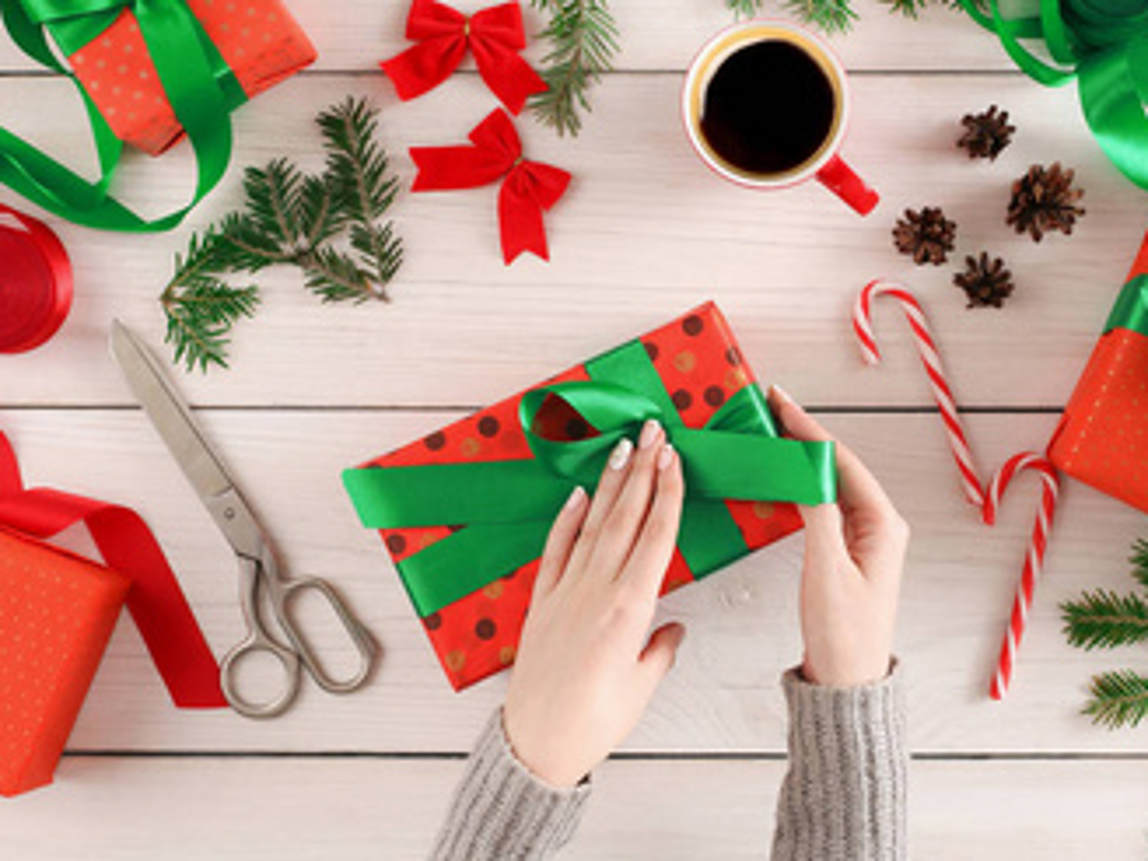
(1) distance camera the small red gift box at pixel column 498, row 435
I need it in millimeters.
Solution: The camera is 688 mm from the small red gift box at pixel column 498, row 435.
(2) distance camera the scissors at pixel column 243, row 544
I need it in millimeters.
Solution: The camera is 739 mm from the scissors at pixel column 243, row 544.
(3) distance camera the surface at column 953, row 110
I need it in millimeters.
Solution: The camera is 745 mm from the surface at column 953, row 110.
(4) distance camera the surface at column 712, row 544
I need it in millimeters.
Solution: The camera is 684 mm from the surface at column 712, row 544.
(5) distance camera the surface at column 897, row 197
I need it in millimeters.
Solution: The camera is 746 mm from the surface at column 897, row 197.
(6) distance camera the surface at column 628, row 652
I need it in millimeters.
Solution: The camera is 651 mm from the surface at column 628, row 652.
